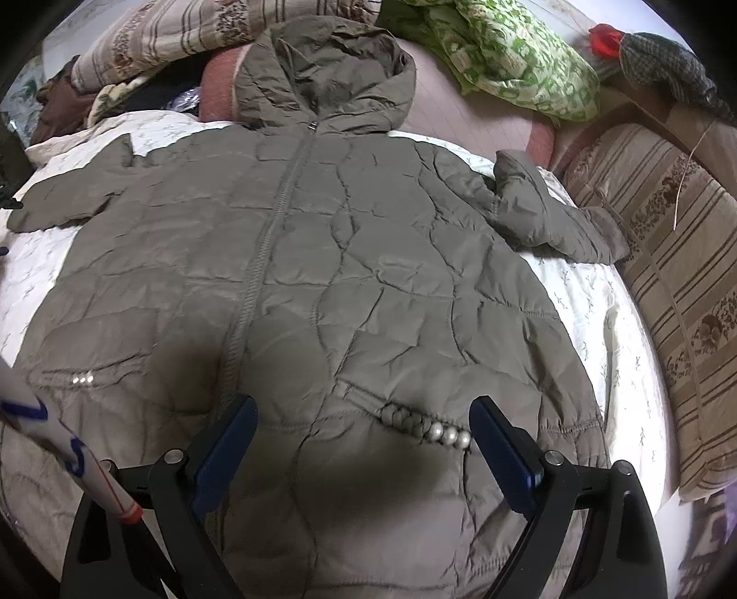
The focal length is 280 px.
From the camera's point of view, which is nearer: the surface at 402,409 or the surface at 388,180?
surface at 402,409
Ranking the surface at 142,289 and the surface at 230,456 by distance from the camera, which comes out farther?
surface at 142,289
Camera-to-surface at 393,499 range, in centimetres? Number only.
12.3
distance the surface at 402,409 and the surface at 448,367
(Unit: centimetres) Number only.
4.0
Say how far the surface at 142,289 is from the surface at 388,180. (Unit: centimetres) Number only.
27.7
